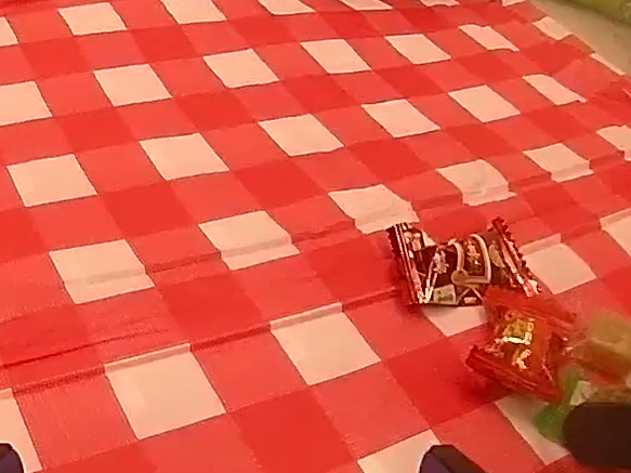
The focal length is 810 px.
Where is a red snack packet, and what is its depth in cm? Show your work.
Position in the image: (434, 273)
Edge pixels: (461, 238), (464, 305)
Size in the image = √((464 − 461)² + (305 − 238)²) = 67 px
True size ≈ 2.5 cm
Depth = focal length × true size ÷ size in the image = 810 × 2.5 ÷ 67 = 30.2 cm
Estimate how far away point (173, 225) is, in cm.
28.9
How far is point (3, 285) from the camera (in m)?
0.26
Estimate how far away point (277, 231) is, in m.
0.29
